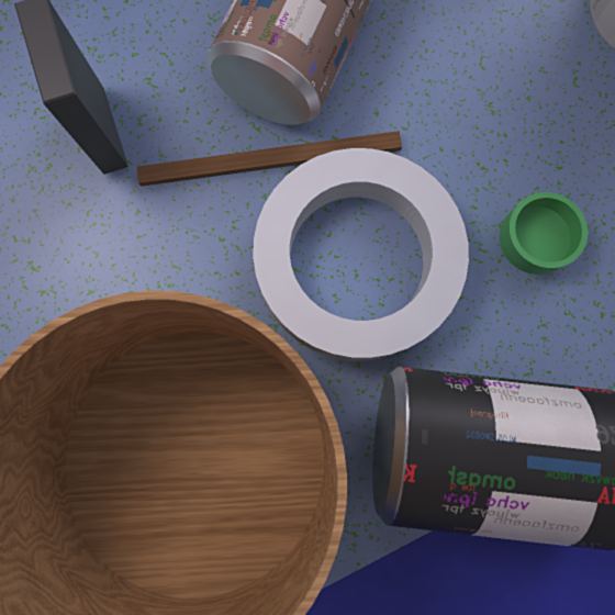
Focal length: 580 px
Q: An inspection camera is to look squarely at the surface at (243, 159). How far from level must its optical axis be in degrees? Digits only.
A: 90
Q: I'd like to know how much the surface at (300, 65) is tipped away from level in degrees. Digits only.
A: 37
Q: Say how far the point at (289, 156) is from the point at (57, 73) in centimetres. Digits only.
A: 12.8
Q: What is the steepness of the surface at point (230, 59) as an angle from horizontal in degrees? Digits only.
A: 89
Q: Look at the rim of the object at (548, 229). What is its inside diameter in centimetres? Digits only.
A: 3.6
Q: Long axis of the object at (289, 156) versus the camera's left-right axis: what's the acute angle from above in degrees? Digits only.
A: 9
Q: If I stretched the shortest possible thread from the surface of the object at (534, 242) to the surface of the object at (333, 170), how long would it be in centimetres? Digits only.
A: 2.6
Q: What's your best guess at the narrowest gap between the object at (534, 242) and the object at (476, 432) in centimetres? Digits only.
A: 6.5
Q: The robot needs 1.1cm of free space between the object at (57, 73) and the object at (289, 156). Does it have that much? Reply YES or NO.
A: NO
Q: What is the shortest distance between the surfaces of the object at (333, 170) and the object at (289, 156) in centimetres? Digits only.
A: 0.5
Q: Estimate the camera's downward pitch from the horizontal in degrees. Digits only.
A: 81
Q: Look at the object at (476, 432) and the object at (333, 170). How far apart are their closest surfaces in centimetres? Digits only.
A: 0.9
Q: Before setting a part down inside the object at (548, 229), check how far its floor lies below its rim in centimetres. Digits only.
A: 1.3
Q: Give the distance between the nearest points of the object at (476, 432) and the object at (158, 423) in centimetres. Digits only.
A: 2.0
